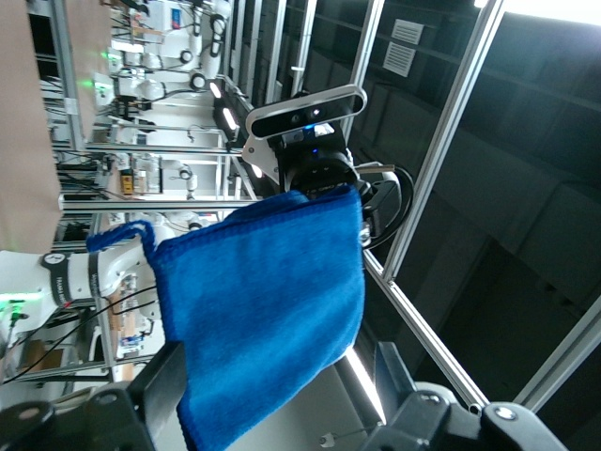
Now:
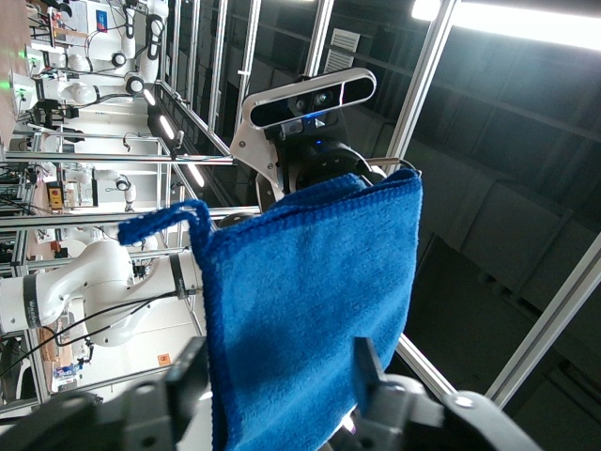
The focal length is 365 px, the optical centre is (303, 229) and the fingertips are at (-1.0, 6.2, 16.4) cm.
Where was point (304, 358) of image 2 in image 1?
[243, 337]
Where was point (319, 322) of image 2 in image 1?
[259, 310]
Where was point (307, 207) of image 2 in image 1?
[244, 220]
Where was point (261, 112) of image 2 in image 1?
[261, 125]
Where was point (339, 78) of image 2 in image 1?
[331, 95]
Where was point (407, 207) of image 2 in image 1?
[341, 218]
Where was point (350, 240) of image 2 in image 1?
[285, 245]
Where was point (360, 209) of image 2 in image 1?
[290, 221]
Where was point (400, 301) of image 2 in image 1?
[349, 296]
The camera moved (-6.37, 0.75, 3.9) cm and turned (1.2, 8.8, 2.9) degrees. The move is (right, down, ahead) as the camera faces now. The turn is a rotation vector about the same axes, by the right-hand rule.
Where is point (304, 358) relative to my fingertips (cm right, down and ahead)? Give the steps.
Match in image 1: (243, 337)
Lens distortion: small
With the camera's turn undone = (243, 337) rotated by (-1.2, -8.8, -2.9) degrees = (189, 354)
Shift in x = 189 - 304 = -115 px
Pixels from centre = 189 - 303 = -114 px
Depth = (focal length × move right - pixels from centre × move ahead) / shift = (365 × (-6.37) - (-114) × 3.9) / (-115) = (-2325.05 - (-444.6)) / (-115) = -1880.45 / (-115) = 16.4 cm
Right of the camera = (x - centre x) × depth / focal length = (304 - 303) × 16.4 / 365 = 0.0 cm
Down from the camera = (y - centre y) × depth / focal length = (358 - 229) × 16.4 / 365 = 5.8 cm
From the fingertips = (right, down, depth) - fingertips = (0.0, 5.8, 16.4) - (-1.0, 6.2, 16.4) = (1.0, -0.4, 0.0) cm
Between the fingers? yes
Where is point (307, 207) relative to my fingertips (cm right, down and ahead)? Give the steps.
Match in image 1: (244, 220)
Lens distortion: small
With the camera's turn undone = (244, 220) rotated by (-1.2, -8.8, -2.9) degrees = (184, 232)
Shift in x = 184 - 307 = -123 px
Pixels from centre = 184 - 303 = -119 px
Depth = (focal length × move right - pixels from centre × move ahead) / shift = (365 × (-6.37) - (-119) × 3.9) / (-123) = (-2325.05 - (-464.1)) / (-123) = -1860.95 / (-123) = 15.1 cm
Right of the camera = (x - centre x) × depth / focal length = (307 - 303) × 15.1 / 365 = 0.2 cm
Down from the camera = (y - centre y) × depth / focal length = (207 - 229) × 15.1 / 365 = -0.9 cm
From the fingertips = (right, down, depth) - fingertips = (0.2, -0.9, 15.1) - (-1.0, 6.2, 16.4) = (1.2, -7.1, -1.3) cm
Between the fingers? no
